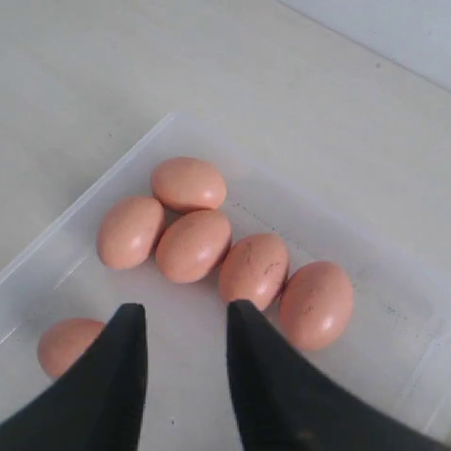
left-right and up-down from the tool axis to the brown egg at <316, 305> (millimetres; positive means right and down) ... [+83, +81]
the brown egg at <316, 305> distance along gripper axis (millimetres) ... 141
